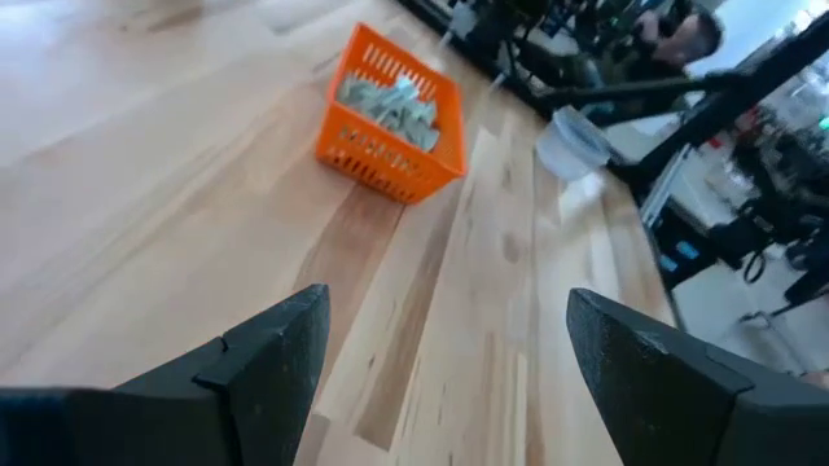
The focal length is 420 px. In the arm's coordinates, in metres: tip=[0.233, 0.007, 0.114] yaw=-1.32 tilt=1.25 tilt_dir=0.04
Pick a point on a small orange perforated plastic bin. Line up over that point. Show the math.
Small orange perforated plastic bin: pixel (407, 172)
Where the gripper would land: (285, 462)
Gap right in the image ~ 0.030 m
Gap up in the image ~ 0.193 m
Image right, in the arm's axes = (cos(yaw), sin(yaw)) = (cos(-1.32), sin(-1.32)) = (0.248, -0.969)
Image up, in the arm's axes = (-sin(yaw), cos(yaw)) = (0.969, 0.248)
Move = gap right * image right + gap up * image up = 0.030 * (0.248, -0.969) + 0.193 * (0.969, 0.248) = (0.194, 0.019) m
Target = tip + move = (0.233, 0.007) + (0.194, 0.019) = (0.427, 0.026) m
Length of the move = sqrt(0.194**2 + 0.019**2) = 0.195 m
Lined up to begin with (within 0.02 m)? 0.195 >= 0.02, so no
